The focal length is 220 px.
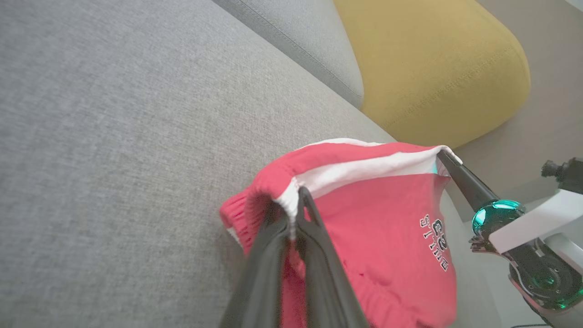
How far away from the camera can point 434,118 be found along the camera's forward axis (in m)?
0.58

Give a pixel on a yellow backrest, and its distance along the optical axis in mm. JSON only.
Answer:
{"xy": [432, 68], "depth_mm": 543}

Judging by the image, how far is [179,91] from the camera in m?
0.14

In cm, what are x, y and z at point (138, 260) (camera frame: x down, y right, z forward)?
(3.7, -6.4, 9.1)

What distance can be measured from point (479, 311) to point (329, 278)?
1.520 feet

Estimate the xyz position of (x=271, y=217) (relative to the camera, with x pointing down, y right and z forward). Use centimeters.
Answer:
(1.6, -0.8, 8.4)

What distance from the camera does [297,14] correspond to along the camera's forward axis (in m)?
0.46

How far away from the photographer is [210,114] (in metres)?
0.15

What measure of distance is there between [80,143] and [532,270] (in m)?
0.34

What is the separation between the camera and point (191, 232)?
10.9 centimetres

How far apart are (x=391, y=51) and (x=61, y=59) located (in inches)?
29.61

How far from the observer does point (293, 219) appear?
8.3 cm

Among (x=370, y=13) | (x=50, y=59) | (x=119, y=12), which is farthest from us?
(x=370, y=13)

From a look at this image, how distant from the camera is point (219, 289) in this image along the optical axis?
107 millimetres

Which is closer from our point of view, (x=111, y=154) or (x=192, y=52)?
(x=111, y=154)

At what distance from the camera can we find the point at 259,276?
0.199 ft

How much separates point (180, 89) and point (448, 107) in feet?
2.08

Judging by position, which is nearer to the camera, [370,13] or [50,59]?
[50,59]
